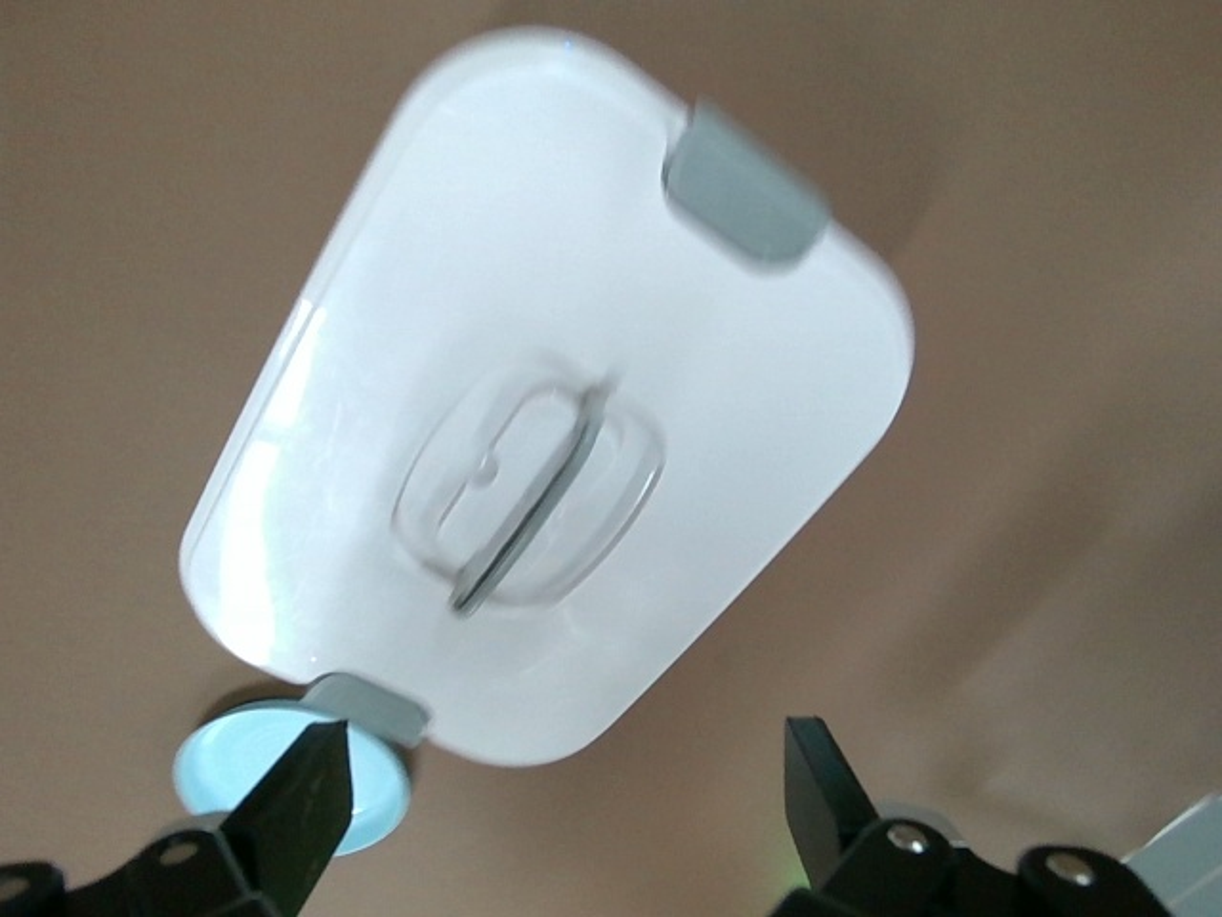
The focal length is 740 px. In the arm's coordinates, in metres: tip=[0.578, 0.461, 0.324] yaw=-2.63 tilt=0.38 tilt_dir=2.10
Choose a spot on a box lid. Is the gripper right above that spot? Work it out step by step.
Box lid: at (554, 384)
Where the gripper would land: (581, 408)
Gap right in the image ≈ -0.011 m
Gap up in the image ≈ 0.011 m
Image right, in the arm's axes = (cos(yaw), sin(yaw)) = (cos(-2.63), sin(-2.63)) = (-0.872, -0.490)
Image up, in the arm's axes = (-sin(yaw), cos(yaw)) = (0.490, -0.872)
Move = gap right * image right + gap up * image up = -0.011 * (-0.872, -0.490) + 0.011 * (0.490, -0.872) = (0.015, -0.004) m
Goal = tip + move = (0.578, 0.461) + (0.015, -0.004) = (0.593, 0.457) m
Distance to move = sqrt(0.015^2 + (-0.004)^2) = 0.016 m
Lined up (within 0.02 m)? 0.016 < 0.02, so yes
